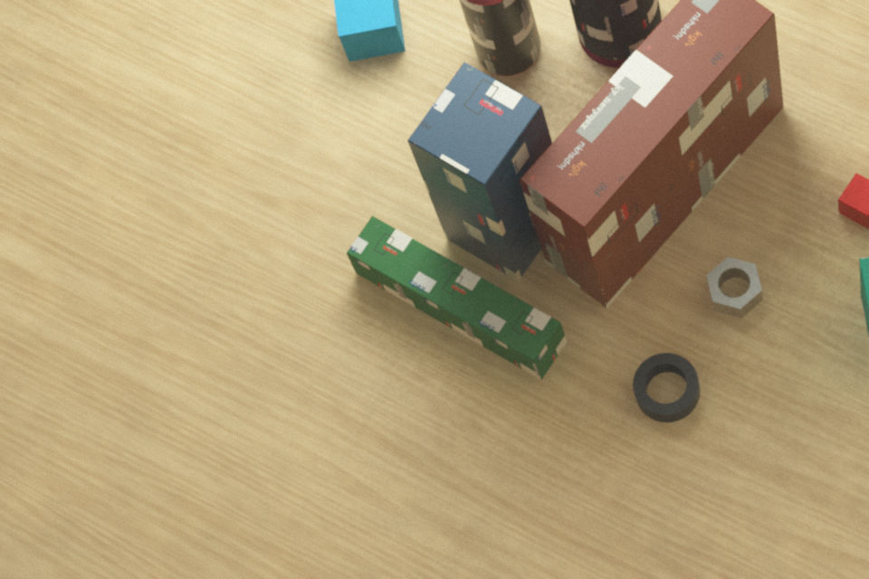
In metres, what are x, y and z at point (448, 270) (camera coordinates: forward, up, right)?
(2.169, 0.015, 0.011)

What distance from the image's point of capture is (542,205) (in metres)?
2.069

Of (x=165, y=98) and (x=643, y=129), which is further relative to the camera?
(x=165, y=98)

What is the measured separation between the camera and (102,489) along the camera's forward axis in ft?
7.202

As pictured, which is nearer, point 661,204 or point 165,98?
point 661,204

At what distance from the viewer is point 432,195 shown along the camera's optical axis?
2.141 meters

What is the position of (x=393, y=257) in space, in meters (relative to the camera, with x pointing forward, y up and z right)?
(2.180, 0.025, -0.032)

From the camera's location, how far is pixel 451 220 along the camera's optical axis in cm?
216.8

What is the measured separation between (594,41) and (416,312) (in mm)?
257

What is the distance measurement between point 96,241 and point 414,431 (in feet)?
1.033

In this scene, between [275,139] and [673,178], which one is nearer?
[673,178]

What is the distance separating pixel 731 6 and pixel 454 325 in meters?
0.330

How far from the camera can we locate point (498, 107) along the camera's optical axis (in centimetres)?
204.9

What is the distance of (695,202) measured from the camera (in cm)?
219.5

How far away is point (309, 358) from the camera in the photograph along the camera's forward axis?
7.245ft

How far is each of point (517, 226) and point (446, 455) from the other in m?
0.186

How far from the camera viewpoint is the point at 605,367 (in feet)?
7.110
